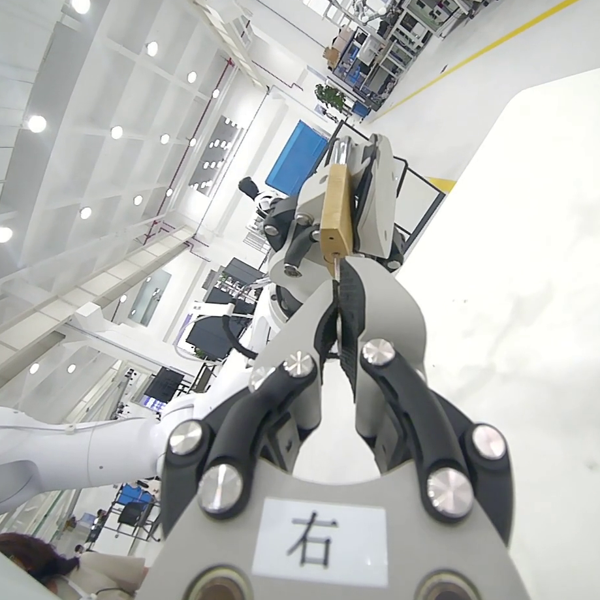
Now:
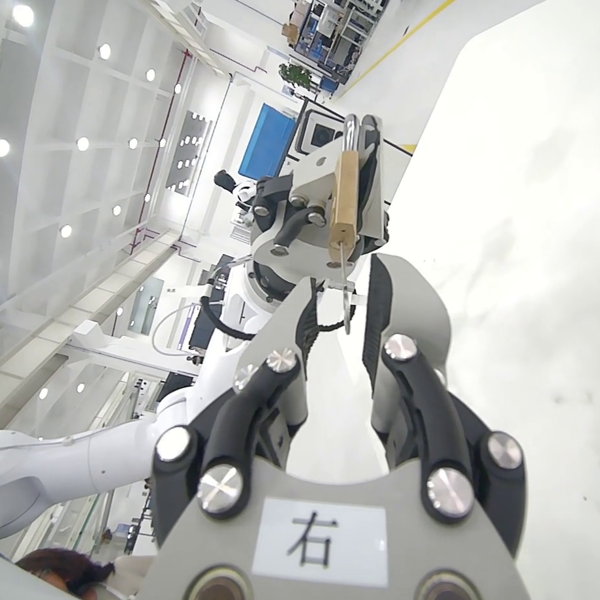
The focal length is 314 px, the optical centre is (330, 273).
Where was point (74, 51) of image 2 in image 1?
[123, 44]
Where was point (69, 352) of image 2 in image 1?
[67, 332]
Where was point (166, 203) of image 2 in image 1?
[187, 200]
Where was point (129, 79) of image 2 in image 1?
[171, 78]
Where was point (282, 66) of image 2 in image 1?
[318, 86]
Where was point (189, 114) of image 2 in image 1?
[222, 119]
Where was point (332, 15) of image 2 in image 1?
[374, 45]
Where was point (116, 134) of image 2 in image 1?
[150, 127]
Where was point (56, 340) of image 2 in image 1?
[56, 317]
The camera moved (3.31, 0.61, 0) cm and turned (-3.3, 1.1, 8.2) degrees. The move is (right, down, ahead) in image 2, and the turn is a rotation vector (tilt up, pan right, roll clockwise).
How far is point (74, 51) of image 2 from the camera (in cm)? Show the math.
Match in image 1: (123, 44)
Lens distortion: too large to triangulate
Depth by eye ≈ 319.1 cm
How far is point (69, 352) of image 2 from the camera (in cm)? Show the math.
Match in image 1: (67, 332)
Lens distortion: too large to triangulate
Depth by eye ≈ 399.4 cm
